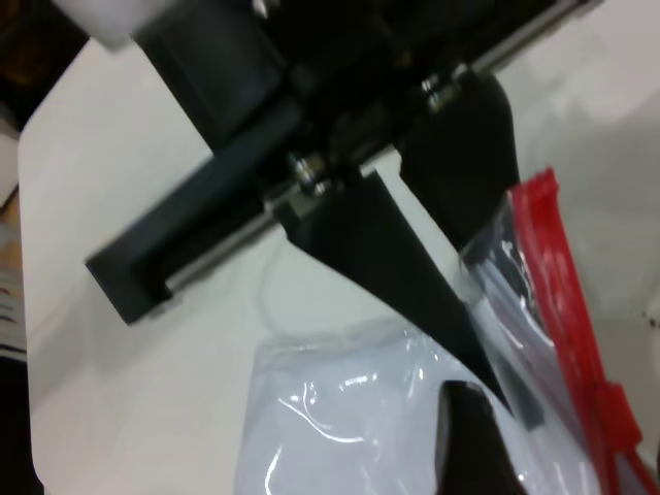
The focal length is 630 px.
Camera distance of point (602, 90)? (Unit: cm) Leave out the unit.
23.1
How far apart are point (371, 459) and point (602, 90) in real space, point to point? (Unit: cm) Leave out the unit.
16.1
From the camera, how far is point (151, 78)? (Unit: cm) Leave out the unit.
48.4
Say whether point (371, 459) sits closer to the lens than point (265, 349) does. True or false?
True.
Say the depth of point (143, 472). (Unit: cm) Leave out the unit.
32.2
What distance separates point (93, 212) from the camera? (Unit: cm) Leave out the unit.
46.4
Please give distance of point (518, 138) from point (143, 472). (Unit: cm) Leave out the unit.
24.1
